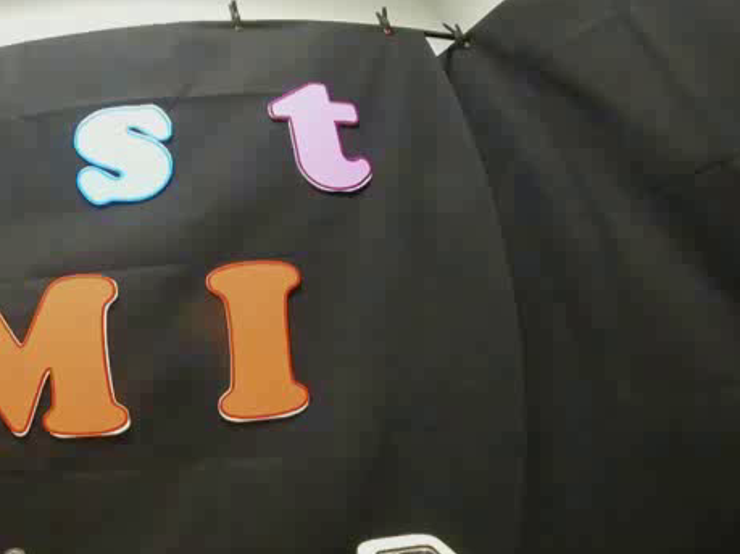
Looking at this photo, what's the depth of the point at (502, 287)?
41.9 inches
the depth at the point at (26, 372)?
28.0 inches
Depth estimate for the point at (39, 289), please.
30.0 inches
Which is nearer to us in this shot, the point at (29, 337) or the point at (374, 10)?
The point at (29, 337)
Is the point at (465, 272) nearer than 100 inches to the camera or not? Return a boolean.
True
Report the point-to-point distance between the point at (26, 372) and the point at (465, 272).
33.7 inches
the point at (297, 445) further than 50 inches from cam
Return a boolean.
False
